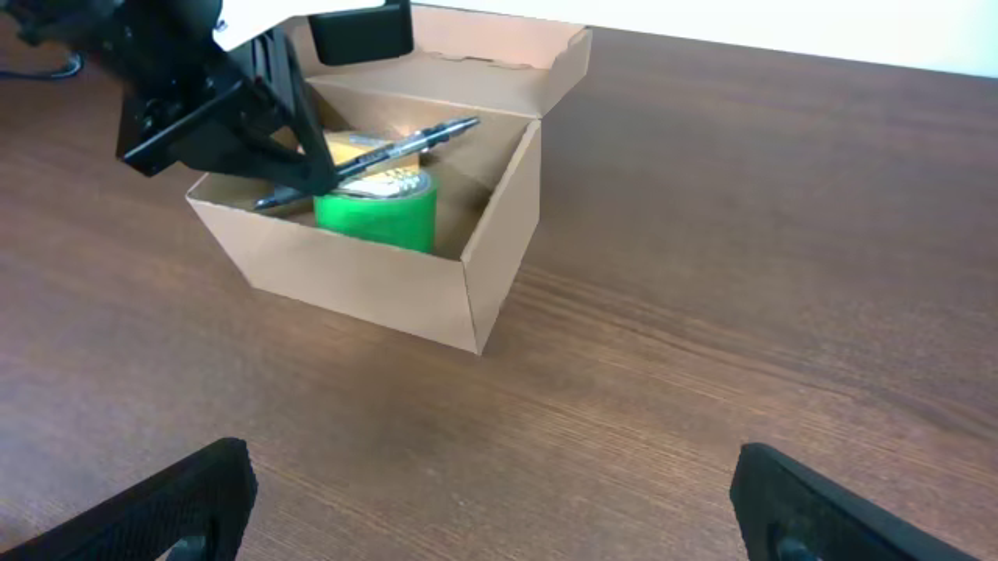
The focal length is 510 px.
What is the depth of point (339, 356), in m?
0.355
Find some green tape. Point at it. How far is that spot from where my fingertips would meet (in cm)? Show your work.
Where the fingertips would meet: pixel (493, 464), depth: about 9.5 cm
Green tape: pixel (393, 220), depth: about 34.5 cm
Ahead = object depth - fingertip depth = 34.5 - 9.5 = 25.0 cm
Right of the fingertips: about -6.8 cm
Down from the fingertips: about -7.4 cm
Distance = sqrt(ahead^2 + right^2 + down^2) = sqrt(25.0^2 + (-6.8)^2 + (-7.4)^2) = 26.9 cm
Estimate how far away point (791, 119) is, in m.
0.483
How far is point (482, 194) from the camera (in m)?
0.421
